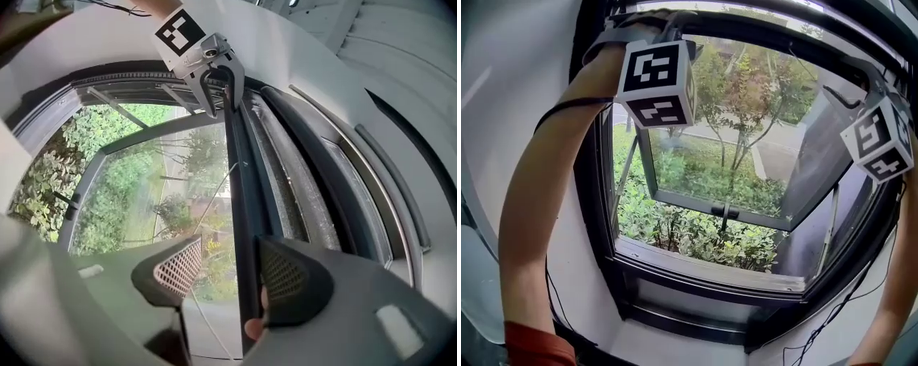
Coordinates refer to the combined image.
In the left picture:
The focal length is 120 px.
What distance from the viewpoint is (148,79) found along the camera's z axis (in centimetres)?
26.8

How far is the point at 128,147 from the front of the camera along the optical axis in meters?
0.46

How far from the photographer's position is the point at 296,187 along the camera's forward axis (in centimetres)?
13.5

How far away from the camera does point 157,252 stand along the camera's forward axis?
2.48 inches

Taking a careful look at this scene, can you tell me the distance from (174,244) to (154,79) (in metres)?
0.45

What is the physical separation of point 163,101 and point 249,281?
1.770 feet

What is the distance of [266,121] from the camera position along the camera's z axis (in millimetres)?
202

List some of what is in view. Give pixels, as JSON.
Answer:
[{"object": "grey mesh strip", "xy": [179, 271]}]

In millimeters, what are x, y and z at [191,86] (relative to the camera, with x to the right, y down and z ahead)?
(-66, -172, 178)

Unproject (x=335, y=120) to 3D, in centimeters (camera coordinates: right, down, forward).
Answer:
(25.0, -14.2, 20.8)

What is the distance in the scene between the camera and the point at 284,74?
0.32m

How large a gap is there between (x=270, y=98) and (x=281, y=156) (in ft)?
0.90

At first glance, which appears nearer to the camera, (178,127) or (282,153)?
(282,153)

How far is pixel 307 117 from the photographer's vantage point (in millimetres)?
475

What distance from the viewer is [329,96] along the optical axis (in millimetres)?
365

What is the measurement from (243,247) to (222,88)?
17.26 inches

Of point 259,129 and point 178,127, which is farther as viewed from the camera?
point 178,127

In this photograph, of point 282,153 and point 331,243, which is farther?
point 282,153
